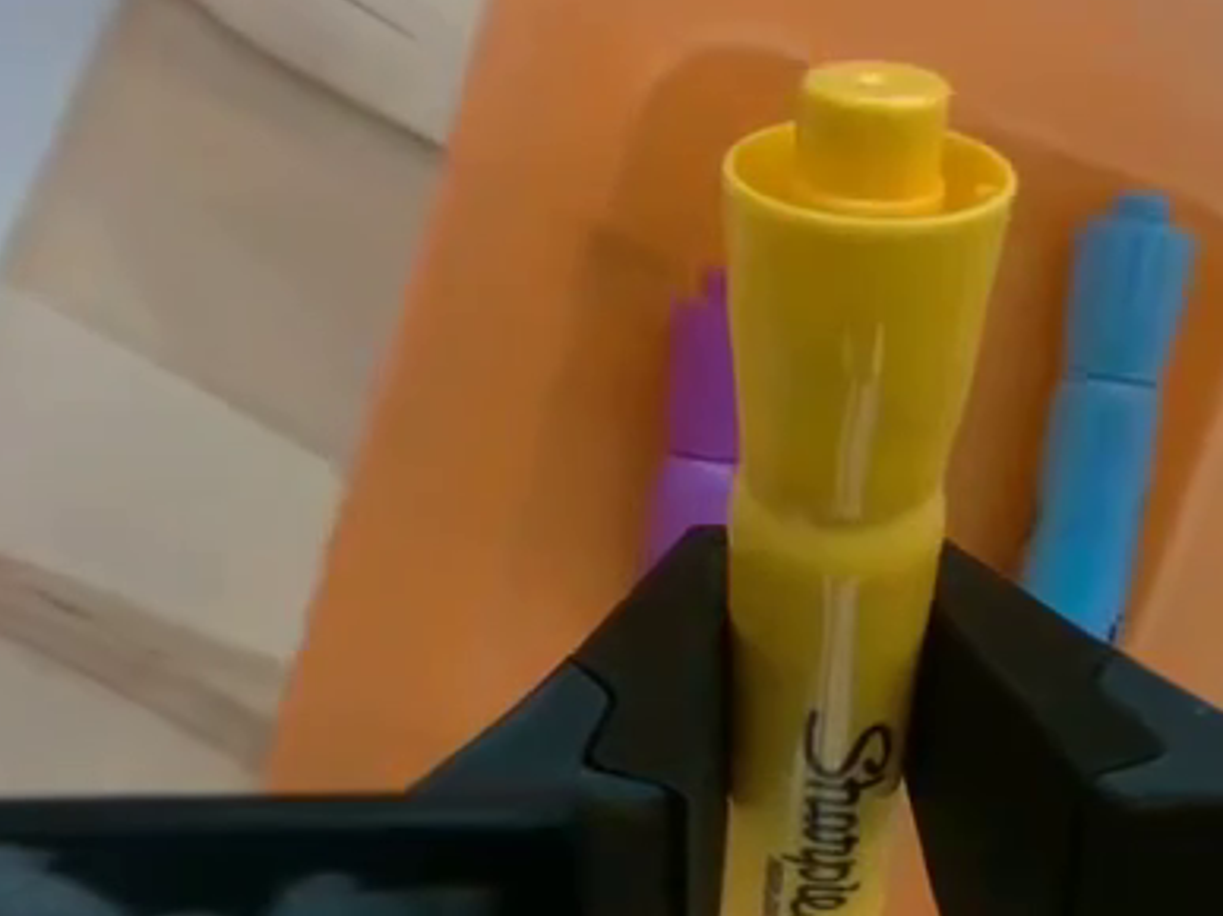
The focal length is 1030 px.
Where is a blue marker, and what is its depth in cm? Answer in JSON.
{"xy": [1101, 443], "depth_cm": 16.0}
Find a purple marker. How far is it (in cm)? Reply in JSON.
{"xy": [693, 437], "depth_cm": 16.3}
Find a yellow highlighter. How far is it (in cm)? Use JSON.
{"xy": [864, 383], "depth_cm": 7.2}
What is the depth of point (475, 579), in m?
0.176
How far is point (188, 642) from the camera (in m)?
0.177
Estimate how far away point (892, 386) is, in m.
0.072
